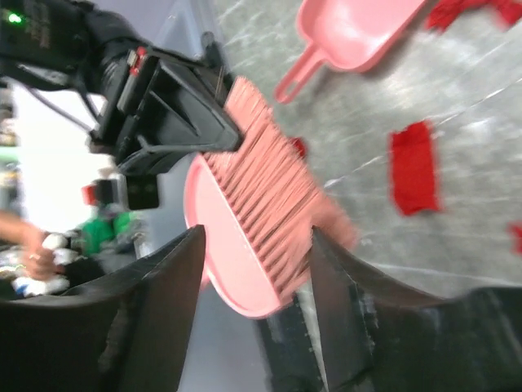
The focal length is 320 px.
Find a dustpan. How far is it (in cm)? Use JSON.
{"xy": [348, 34], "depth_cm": 39.3}
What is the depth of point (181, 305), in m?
0.111
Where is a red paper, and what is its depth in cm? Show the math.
Location: (413, 181)
Edges: (407, 127), (417, 212)
Size in pixels = √((417 - 407)² + (212 - 127)²) = 86 px
Real size ≈ 8.9 cm
Distance = focal length × real size / size in pixels = 320 × 8.9 / 86 = 33.1 cm
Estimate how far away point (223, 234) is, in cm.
21.7
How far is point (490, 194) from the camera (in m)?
0.289
